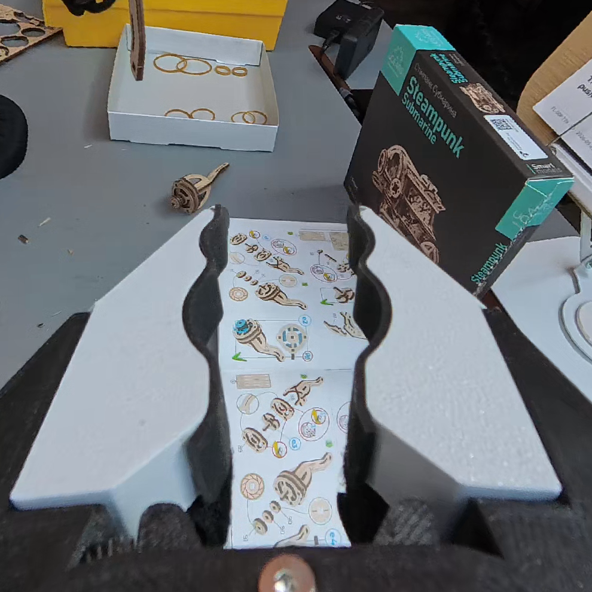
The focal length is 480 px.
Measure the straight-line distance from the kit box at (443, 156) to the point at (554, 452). ~29.9 cm
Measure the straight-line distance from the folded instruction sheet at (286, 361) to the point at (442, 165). ~18.2 cm
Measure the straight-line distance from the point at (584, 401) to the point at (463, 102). ~28.3 cm
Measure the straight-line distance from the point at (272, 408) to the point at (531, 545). ~28.3 cm
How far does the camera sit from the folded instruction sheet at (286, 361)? Roughly 36.2 cm from the viewpoint.
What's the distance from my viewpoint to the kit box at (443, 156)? It's 33.4 cm away.
